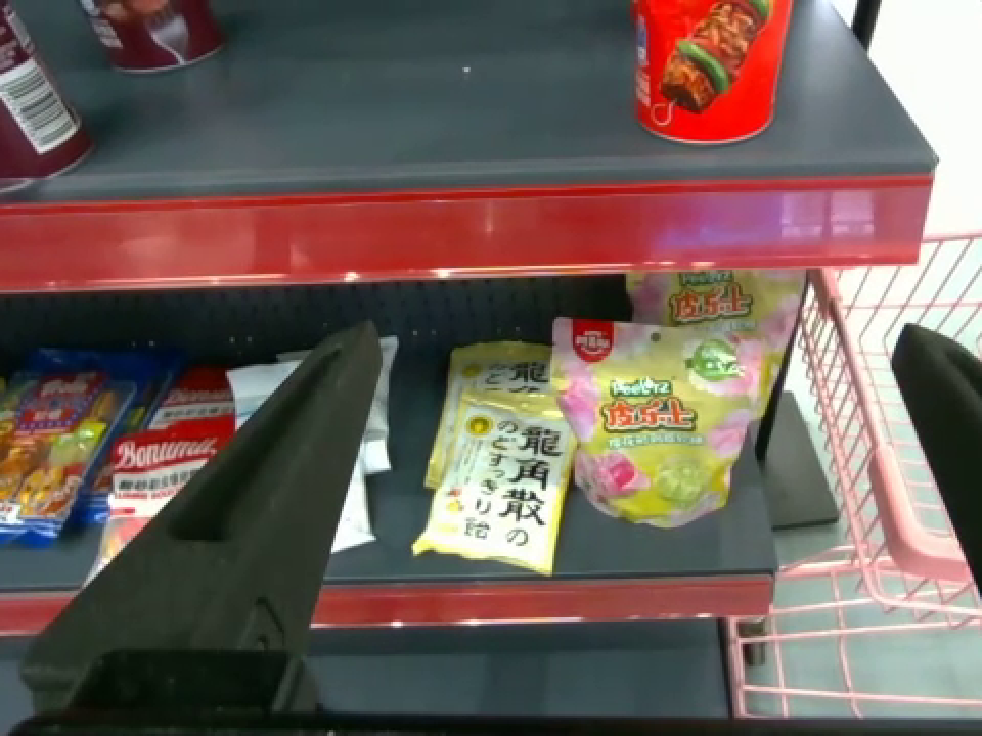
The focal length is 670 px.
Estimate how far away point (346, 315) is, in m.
0.762
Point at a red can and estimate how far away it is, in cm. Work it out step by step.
Position in the image: (710, 43)
Edges: (637, 71), (778, 71)
Apparent span = 778 − 637 = 141 px
True span ≈ 6.1 cm
Depth = focal length × true span / apparent span = 670 × 6.1 / 141 = 29.0 cm
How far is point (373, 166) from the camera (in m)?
0.307
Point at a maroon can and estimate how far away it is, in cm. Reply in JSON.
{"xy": [160, 33], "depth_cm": 38.1}
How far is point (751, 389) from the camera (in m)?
0.533
